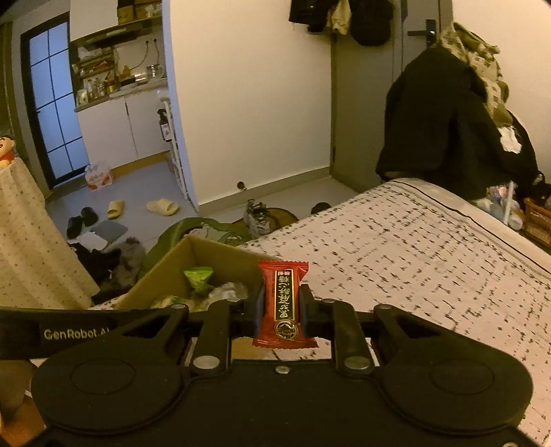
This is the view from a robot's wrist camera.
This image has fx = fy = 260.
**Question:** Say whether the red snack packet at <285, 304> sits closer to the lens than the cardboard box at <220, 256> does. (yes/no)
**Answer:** Yes

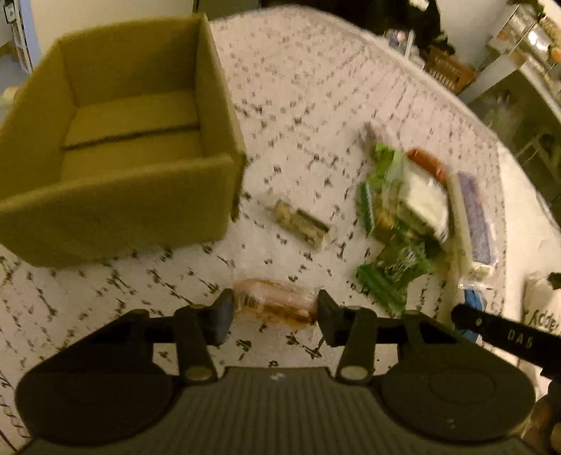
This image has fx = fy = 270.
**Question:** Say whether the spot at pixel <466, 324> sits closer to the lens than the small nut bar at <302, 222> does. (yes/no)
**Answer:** Yes

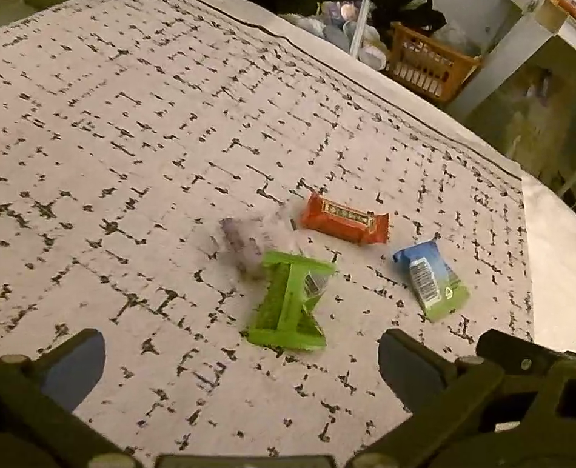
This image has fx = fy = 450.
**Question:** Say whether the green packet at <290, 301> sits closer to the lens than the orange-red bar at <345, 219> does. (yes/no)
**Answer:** Yes

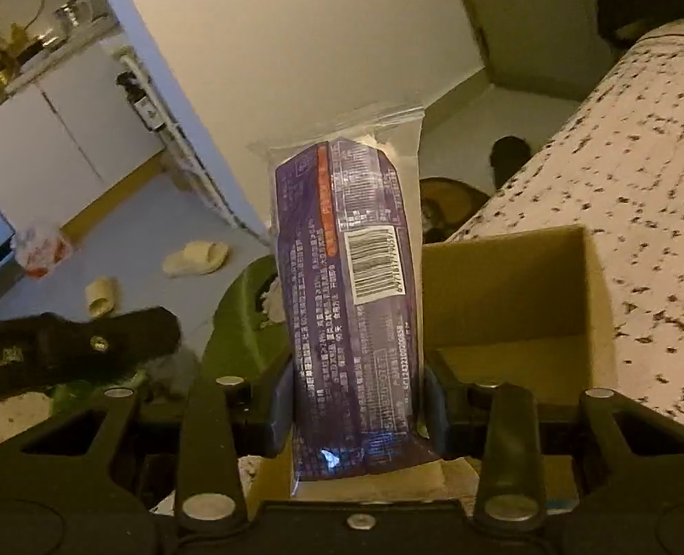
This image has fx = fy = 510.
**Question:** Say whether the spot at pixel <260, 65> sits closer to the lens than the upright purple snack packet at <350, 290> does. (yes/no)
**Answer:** No

